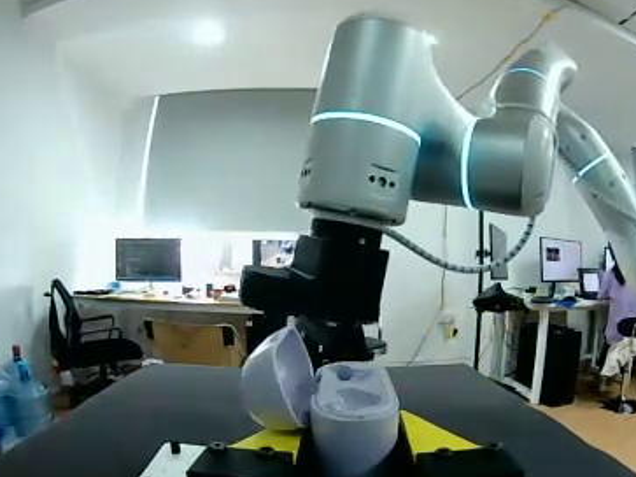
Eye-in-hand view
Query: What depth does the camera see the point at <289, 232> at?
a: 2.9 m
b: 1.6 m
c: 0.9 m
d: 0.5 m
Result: a
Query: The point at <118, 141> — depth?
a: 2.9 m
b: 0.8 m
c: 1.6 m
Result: a
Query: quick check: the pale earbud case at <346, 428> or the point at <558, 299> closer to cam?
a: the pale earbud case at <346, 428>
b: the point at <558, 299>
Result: a
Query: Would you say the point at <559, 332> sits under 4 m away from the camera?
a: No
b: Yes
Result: b
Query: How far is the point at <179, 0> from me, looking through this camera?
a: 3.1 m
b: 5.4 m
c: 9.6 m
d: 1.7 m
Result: d
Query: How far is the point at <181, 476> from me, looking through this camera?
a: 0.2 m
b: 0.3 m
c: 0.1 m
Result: b
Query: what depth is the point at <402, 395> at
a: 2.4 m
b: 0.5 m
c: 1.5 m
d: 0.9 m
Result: b
